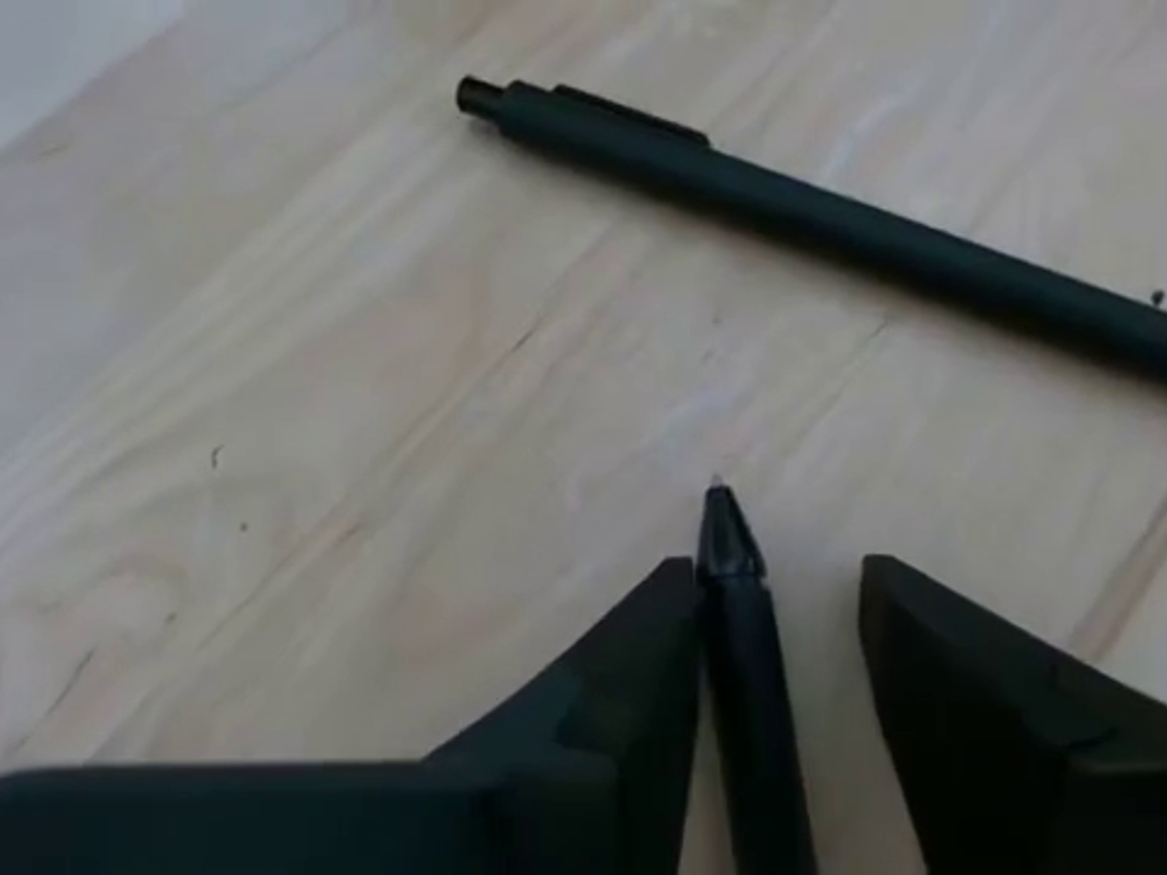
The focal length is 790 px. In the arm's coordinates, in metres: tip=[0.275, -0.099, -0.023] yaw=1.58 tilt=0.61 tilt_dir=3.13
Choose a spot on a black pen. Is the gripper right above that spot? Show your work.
Black pen: at (737, 657)
Spot straight below the gripper: (771, 583)
Offset right in the image ≈ -0.006 m
Offset up in the image ≈ -0.010 m
Image right, in the arm's axes = (cos(yaw), sin(yaw)) = (cos(1.58), sin(1.58)) = (-0.009, 1.000)
Image up, in the arm's axes = (-sin(yaw), cos(yaw)) = (-1.000, -0.009)
Move = offset right × image right + offset up × image up = -0.006 × (-0.009, 1.000) + (-0.010) × (-1.000, -0.009) = (0.010, -0.006) m
Goal = tip + move = (0.275, -0.099) + (0.010, -0.006) = (0.285, -0.105) m
Length of the move = √(0.010² + (-0.006)²) = 0.012 m
Lined up (within 0.02 m)? 0.012 < 0.02, so yes
